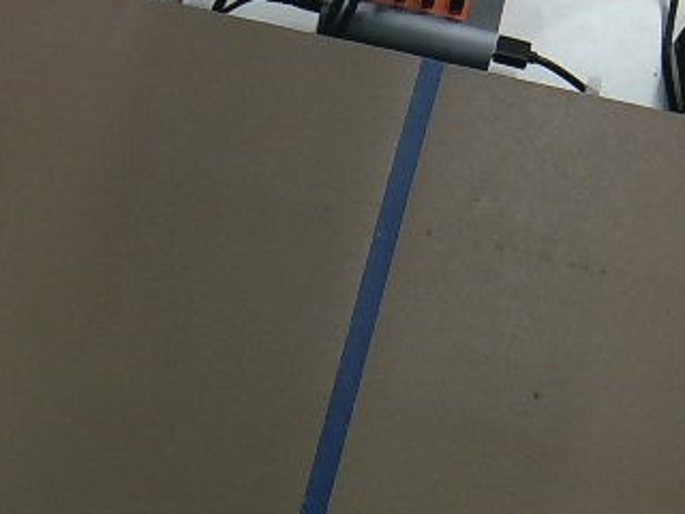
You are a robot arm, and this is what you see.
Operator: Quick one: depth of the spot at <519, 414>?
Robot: About 40 cm
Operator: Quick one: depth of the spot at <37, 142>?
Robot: About 43 cm
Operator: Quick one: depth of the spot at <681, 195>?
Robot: About 43 cm
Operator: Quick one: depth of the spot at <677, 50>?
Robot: About 56 cm
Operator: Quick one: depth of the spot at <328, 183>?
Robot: About 43 cm
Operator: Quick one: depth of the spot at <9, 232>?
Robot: About 42 cm
